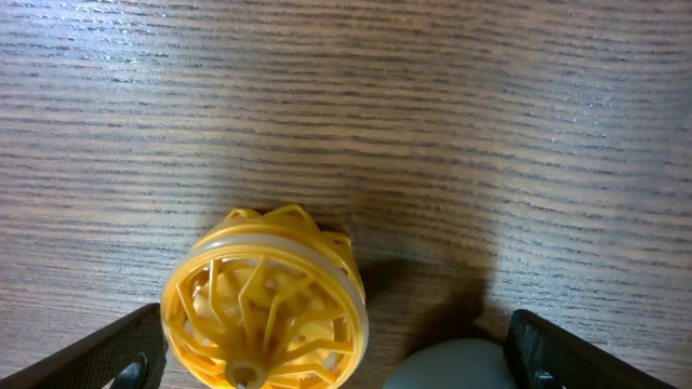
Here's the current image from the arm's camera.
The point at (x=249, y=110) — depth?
The depth of the point at (x=249, y=110) is 8.9 centimeters.
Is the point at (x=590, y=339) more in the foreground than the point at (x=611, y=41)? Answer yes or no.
No
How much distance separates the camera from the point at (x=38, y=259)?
The z-distance from the camera to the point at (x=38, y=259) is 10.9 centimeters.
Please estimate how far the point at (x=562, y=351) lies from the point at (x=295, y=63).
The vector from the point at (x=562, y=351) to the point at (x=295, y=63) has a length of 8.6 centimeters.
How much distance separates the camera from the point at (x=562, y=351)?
The camera's distance to the point at (x=562, y=351) comes out to 7.2 centimeters.
